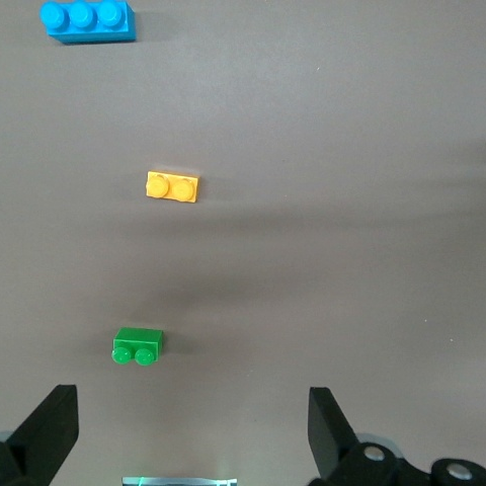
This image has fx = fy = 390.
Should the block seen at 107,20 go left or right, in this view, to end up in line with the gripper?
=> Right.
Imagine sliding the block seen at 107,20 to where the green brick seen at 141,344 is: how far left/right, up/down and forward/back does it go, by the camera's axes? Roughly is fine.
=> Right: 13 mm, down: 386 mm, forward: 120 mm.
